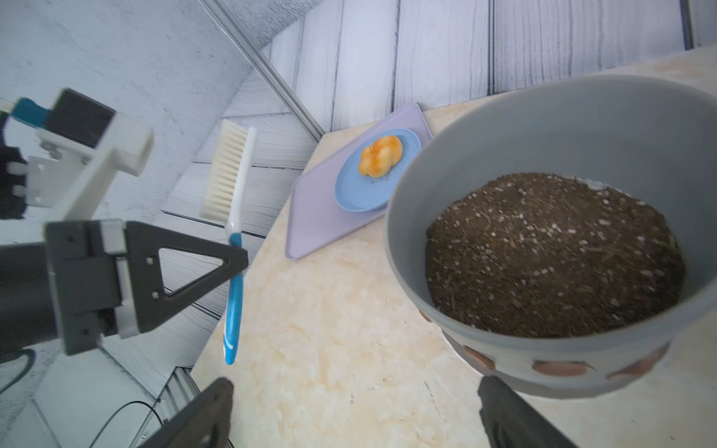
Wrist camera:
(1) Tell me the sideways offset of the blue plate at (364, 193) relative to the end effector.
Solution: 0.6 inches right
(2) How far ahead of your fingertips is the blue plate at (364, 193), counting only the way the gripper faces?
Solution: 16.8 inches
(3) fingertips—the grey ceramic pot at (623, 131) distance?
Solution: 9.2 inches
